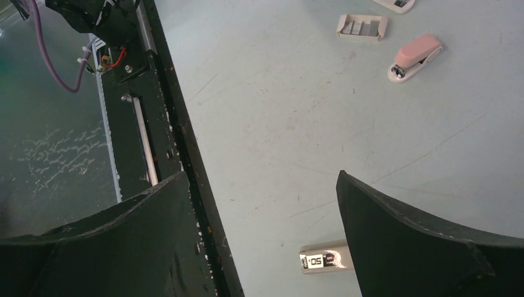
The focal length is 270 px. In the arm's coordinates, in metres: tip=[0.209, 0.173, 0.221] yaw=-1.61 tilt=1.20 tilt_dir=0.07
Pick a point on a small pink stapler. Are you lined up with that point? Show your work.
Small pink stapler: pixel (419, 52)
Going straight down, the gripper lands at: (309, 206)
Offset right in the image ≈ 0.143 m
Offset up in the image ≈ 0.170 m
Image right, in the arm's axes = (cos(yaw), sin(yaw)) = (cos(-1.61), sin(-1.61)) = (-0.039, -0.999)
Image up, in the arm's axes = (-sin(yaw), cos(yaw)) = (0.999, -0.039)
Move = offset right × image right + offset up × image up = 0.143 × (-0.039, -0.999) + 0.170 × (0.999, -0.039) = (0.164, -0.149) m
Target = tip + move = (0.209, 0.173) + (0.164, -0.149) = (0.373, 0.024) m
Length of the move = √(0.164² + (-0.149)²) = 0.222 m
Lined up (within 0.02 m)? 0.222 ≥ 0.02, so no
